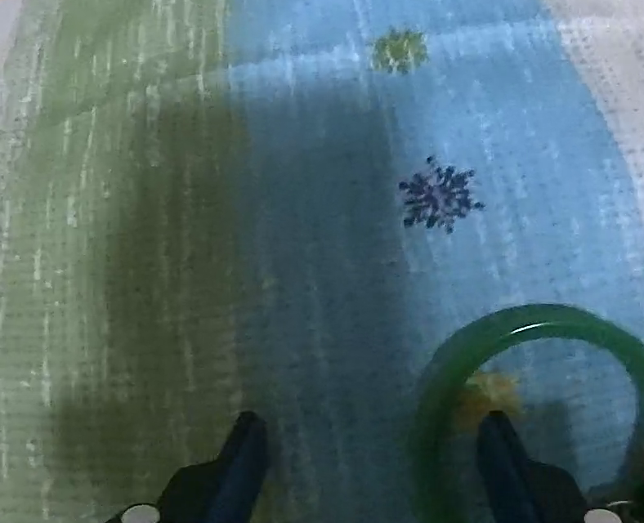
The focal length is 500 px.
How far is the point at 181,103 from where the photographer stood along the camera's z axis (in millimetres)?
159

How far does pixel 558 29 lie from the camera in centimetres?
15.4

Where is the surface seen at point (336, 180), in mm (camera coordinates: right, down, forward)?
(4, -24, 144)

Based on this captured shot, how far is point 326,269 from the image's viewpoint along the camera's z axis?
0.135 m

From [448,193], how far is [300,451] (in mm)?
81

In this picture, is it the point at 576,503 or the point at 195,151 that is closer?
the point at 576,503

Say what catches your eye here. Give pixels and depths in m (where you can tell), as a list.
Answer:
- striped cloth (283, 89): 0.157 m
- green bangle (552, 441)

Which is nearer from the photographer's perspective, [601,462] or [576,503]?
[576,503]

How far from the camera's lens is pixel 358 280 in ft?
0.438

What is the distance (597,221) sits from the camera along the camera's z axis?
0.423ft

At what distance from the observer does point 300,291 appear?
0.134 m

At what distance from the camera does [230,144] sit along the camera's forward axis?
0.152 m

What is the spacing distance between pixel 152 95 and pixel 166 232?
0.179 feet

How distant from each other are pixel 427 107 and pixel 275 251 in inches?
2.54

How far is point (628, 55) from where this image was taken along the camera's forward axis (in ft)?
0.482

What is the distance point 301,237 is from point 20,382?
9.5 cm

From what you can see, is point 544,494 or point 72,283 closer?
point 544,494

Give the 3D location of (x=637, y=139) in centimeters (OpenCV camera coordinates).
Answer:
(10.0, -4.2, 13.5)
